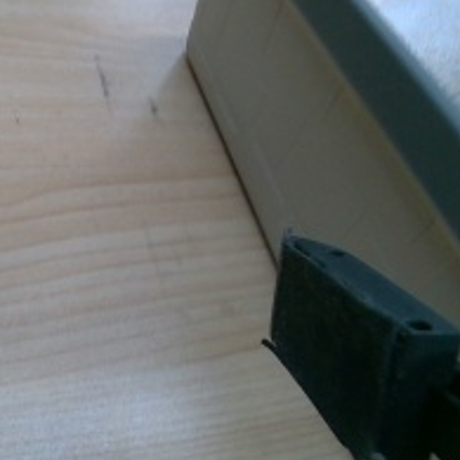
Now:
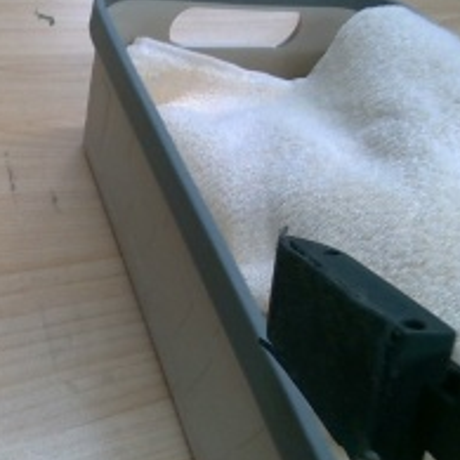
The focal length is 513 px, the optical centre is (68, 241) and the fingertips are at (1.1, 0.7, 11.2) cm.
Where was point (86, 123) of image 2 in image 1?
[190, 33]
